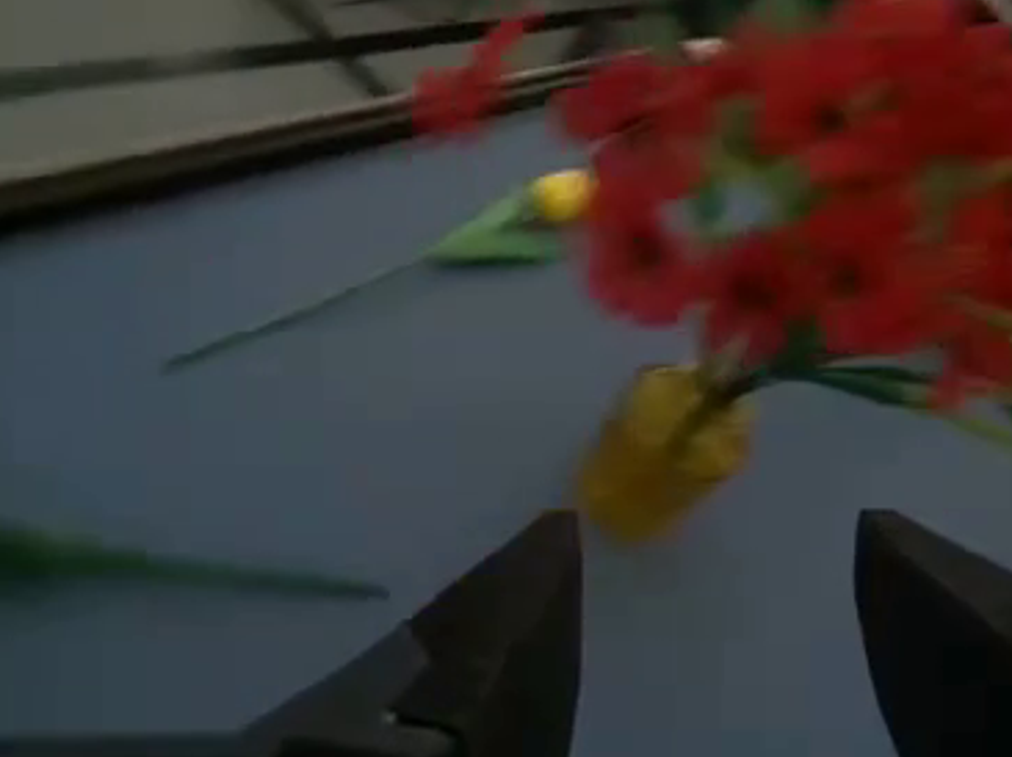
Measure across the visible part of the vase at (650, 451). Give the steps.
Physical span ≈ 6.4 cm
Edges: (605, 427), (714, 487)
Span in pixels = √((714 − 605)² + (487 − 427)²) = 124 px
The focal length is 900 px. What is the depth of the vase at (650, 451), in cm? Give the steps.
Distance = focal length × physical span / span in pixels = 900 × 6.4 / 124 = 46.5 cm
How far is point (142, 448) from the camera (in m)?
0.392
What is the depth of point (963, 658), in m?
0.077
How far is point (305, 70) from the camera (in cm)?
203.6
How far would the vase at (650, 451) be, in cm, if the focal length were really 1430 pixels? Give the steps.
Distance = focal length × physical span / span in pixels = 1430 × 6.4 / 124 = 73.8 cm
